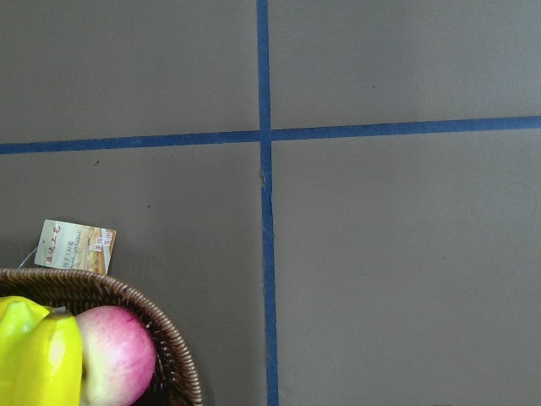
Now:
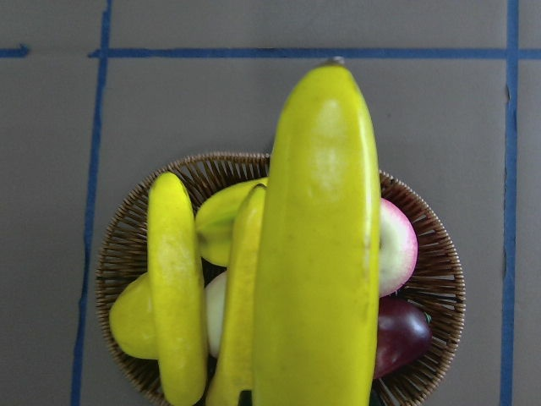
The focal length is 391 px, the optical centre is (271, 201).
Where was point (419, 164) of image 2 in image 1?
[181, 255]
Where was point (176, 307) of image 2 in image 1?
out of view
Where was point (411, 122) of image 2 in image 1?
[170, 212]
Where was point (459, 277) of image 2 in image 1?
[193, 385]
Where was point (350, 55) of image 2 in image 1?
[109, 145]
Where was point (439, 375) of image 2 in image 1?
out of view
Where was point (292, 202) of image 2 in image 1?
out of view
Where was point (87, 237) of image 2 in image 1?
out of view
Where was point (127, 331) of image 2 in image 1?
out of view
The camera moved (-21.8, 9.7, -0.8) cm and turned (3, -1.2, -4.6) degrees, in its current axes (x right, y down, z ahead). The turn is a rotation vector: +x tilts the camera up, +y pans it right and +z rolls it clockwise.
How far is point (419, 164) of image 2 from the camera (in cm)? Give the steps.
Match in image 1: (181, 255)
Lens distortion: small
Corrected for the turn = (181, 255) rotated by (-3, 1.2, 4.6) degrees = (184, 269)
Disparity in x = 184 - 419 = -235 px
Pixels from centre = 184 - 271 = -87 px
Depth = (focal length * move right - pixels from centre * move ahead) / disparity = (391 * (-21.8) - (-87) * (-0.8)) / (-235) = (-8523.8 - 69.6) / (-235) = -8593.4 / (-235) = 36.6 cm
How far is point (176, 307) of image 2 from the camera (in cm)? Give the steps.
Match in image 1: out of view, so can't triangulate
Estimated depth ≈ 27.3 cm
